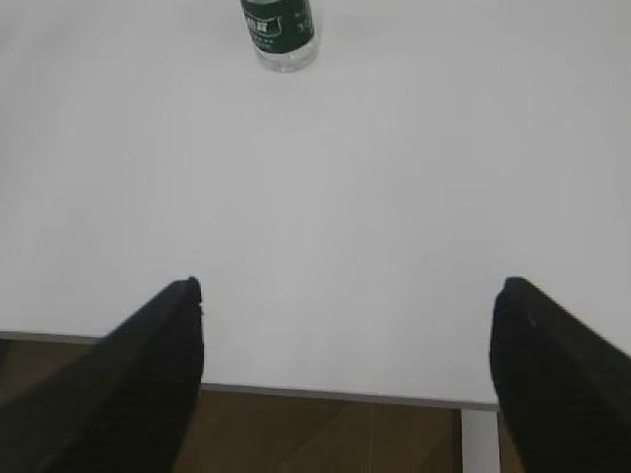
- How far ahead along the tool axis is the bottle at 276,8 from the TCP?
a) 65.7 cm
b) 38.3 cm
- b) 38.3 cm
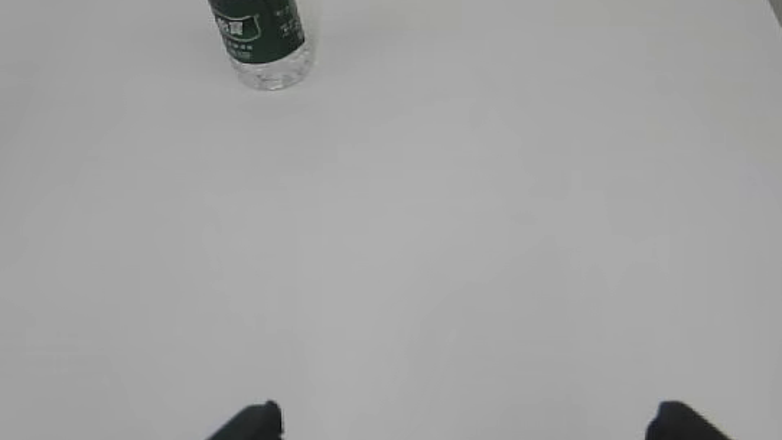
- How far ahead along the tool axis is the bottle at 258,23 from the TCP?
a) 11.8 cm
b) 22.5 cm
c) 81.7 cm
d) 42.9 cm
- d) 42.9 cm
